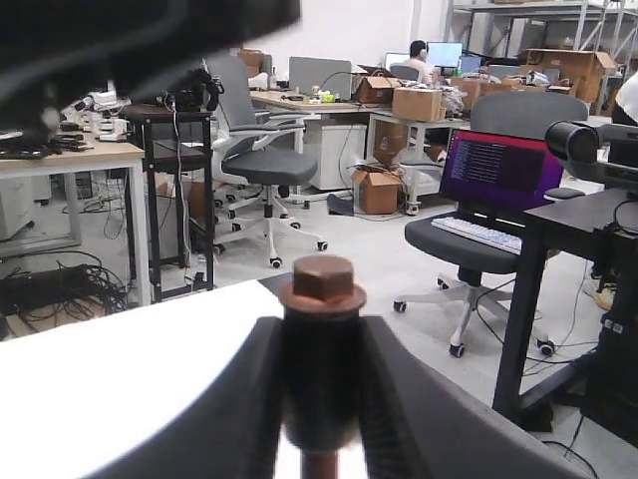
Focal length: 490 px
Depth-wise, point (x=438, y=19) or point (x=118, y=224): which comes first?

point (x=118, y=224)

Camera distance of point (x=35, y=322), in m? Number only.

1.61

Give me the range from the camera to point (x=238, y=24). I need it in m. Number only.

0.14

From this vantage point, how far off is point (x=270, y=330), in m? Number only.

0.11

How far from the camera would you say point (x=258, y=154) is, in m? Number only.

2.74

